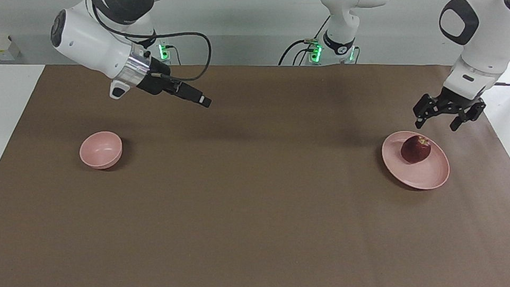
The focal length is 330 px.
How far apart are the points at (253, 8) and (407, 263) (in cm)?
141.0
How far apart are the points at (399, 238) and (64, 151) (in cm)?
99.6
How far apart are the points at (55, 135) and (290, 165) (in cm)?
74.8
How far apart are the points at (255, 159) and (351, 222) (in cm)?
31.9
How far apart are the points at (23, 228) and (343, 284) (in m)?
0.837
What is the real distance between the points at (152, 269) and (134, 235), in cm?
10.3
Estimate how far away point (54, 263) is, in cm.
81.8
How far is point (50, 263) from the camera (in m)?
0.818
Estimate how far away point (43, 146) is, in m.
1.015
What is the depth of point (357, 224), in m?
0.885
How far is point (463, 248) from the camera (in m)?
0.852
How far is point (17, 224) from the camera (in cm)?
86.9
